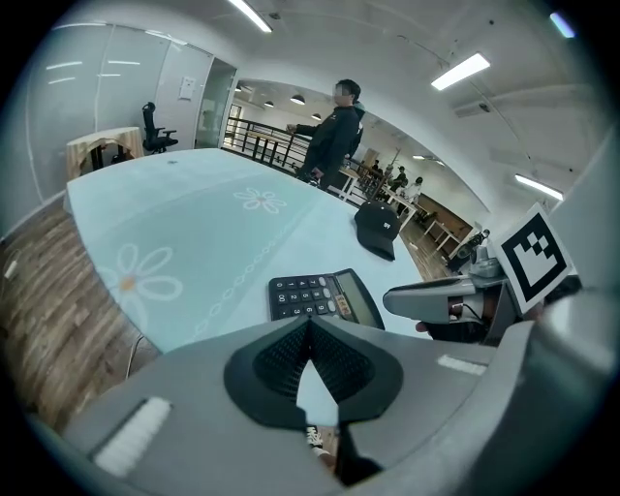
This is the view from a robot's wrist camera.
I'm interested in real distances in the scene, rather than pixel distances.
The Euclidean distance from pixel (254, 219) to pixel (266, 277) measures 16.5 centimeters.
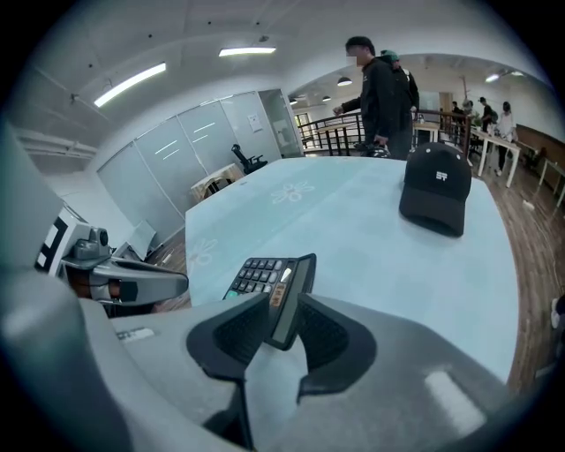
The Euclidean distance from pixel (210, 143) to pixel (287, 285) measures 361.6 centimeters.
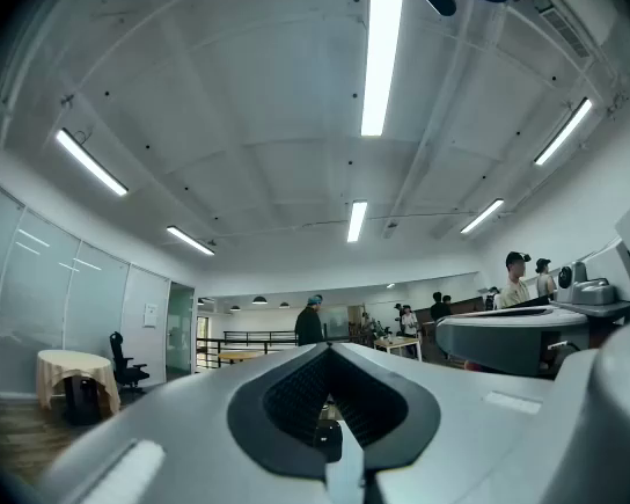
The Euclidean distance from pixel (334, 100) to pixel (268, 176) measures 162.0 centimeters.
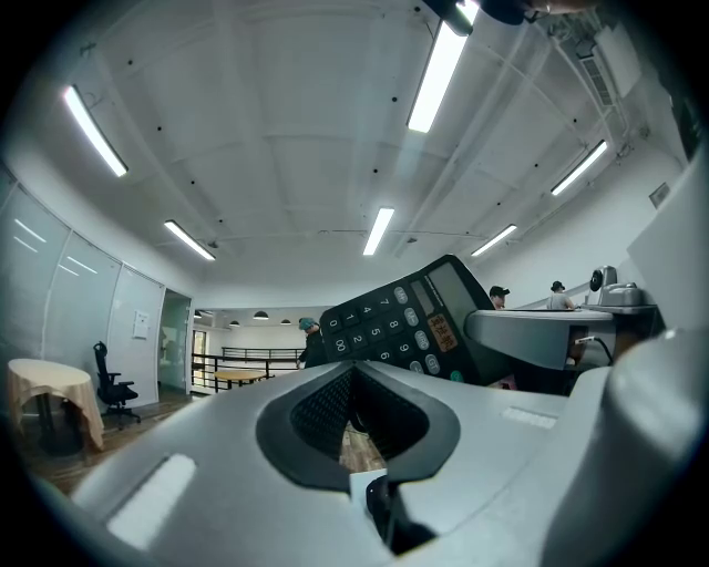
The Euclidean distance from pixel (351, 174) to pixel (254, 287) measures 330.6 centimeters.
